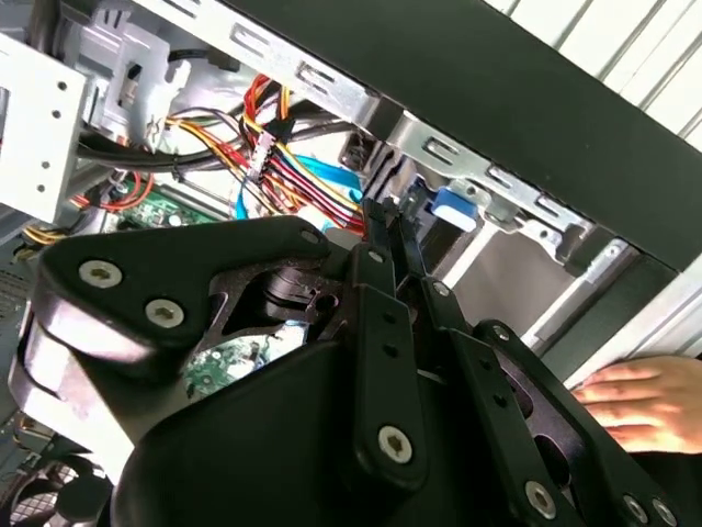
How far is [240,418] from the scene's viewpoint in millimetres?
67

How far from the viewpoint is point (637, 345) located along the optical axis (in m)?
0.399

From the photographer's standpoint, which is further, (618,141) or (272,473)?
(618,141)

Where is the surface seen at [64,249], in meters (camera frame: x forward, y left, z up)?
(0.073, 0.049, 0.002)

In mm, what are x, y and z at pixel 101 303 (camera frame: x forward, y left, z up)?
(67, 39, -7)

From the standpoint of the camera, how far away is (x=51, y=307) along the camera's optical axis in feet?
0.220

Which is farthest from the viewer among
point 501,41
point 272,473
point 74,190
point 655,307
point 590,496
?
point 655,307

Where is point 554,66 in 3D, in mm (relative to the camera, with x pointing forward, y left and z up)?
(128, -61, 58)

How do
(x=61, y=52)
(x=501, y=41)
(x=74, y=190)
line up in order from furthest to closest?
(x=74, y=190) → (x=61, y=52) → (x=501, y=41)

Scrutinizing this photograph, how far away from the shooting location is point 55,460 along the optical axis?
35.0 cm

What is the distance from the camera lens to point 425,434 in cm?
7.0

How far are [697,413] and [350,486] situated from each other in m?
0.439

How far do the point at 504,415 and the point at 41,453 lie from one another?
0.411 meters

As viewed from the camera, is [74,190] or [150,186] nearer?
[74,190]

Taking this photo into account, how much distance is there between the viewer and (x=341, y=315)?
4.12 inches

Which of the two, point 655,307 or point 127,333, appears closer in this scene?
point 127,333

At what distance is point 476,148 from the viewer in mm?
141

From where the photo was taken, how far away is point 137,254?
0.081 metres

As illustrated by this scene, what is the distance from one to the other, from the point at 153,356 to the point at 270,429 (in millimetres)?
22

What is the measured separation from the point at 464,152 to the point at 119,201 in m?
0.247

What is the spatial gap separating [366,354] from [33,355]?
0.191 ft

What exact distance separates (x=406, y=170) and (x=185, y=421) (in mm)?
149

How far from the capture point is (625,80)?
0.293 m
